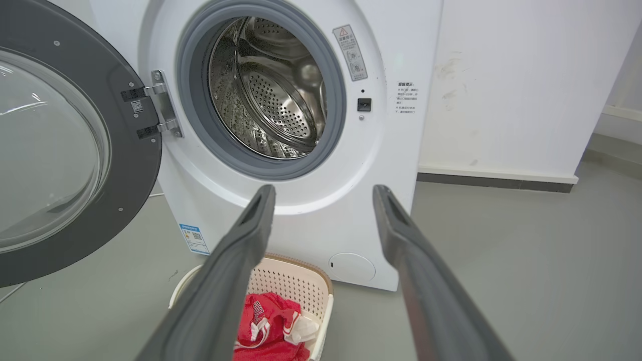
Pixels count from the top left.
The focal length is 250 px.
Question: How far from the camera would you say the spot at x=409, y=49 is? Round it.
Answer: About 14 in.

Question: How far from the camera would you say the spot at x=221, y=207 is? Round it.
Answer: About 24 in.

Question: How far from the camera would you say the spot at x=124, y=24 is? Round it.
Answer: About 17 in.

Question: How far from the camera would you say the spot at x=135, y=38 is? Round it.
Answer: About 18 in.

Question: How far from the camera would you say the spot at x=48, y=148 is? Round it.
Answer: About 15 in.

